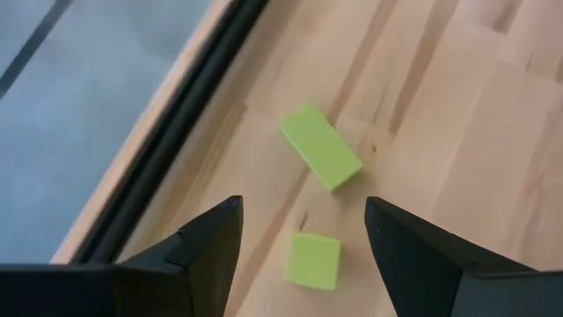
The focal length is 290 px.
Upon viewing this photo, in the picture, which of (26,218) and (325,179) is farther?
(26,218)

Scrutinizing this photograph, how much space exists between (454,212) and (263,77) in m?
0.171

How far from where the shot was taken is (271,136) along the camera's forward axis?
21.6cm

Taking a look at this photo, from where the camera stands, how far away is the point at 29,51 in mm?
1280

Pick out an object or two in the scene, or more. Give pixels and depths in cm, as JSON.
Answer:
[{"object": "yellow-green bar", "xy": [320, 158], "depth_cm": 19.6}, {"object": "small yellow-green cube", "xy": [314, 261], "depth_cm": 16.9}]

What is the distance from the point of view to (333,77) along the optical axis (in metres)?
0.221

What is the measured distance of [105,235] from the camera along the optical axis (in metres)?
0.203

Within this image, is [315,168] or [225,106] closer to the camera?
[315,168]

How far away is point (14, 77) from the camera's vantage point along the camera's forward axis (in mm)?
1264

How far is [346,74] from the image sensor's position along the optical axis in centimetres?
22.1

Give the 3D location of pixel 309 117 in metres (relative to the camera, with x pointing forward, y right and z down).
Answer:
(0.202, 0.018, -0.031)

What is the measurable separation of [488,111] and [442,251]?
18.8cm

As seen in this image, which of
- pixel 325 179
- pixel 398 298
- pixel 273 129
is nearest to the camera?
pixel 398 298

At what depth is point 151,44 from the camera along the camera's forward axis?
1.247m

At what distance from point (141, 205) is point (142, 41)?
129.1 centimetres

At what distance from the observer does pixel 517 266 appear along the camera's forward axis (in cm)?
6.1

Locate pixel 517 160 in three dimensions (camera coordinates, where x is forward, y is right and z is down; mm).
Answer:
(197, 163, 0)

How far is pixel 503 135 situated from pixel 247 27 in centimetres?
21.1
